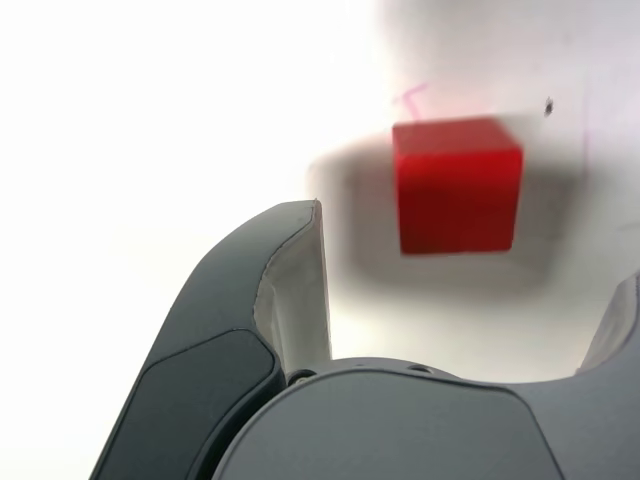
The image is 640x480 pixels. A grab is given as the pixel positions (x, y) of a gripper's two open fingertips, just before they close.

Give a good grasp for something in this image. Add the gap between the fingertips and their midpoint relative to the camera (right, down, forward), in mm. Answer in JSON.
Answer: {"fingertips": [[367, 181], [528, 169]], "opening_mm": 64, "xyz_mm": [53, -27, 160]}

